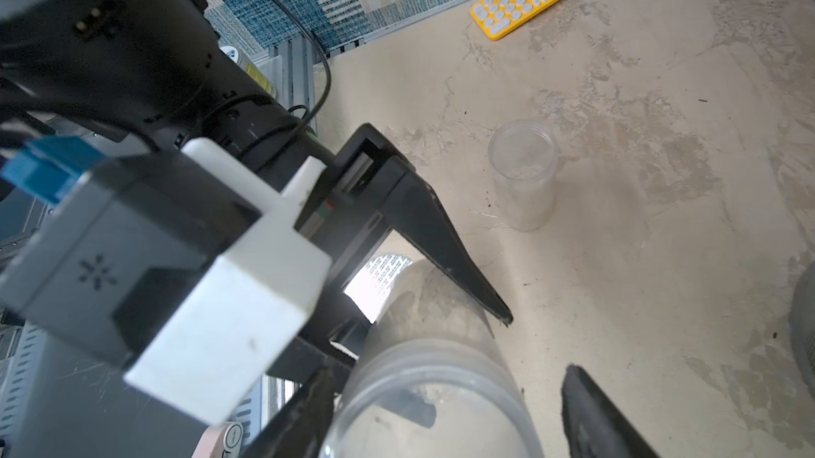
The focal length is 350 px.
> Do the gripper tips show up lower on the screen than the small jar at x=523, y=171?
yes
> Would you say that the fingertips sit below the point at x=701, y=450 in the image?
no
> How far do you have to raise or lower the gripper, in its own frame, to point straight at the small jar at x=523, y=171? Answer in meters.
down by 0.037 meters
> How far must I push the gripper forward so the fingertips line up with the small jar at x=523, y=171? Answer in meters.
0.231 meters
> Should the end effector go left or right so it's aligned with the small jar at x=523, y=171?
right
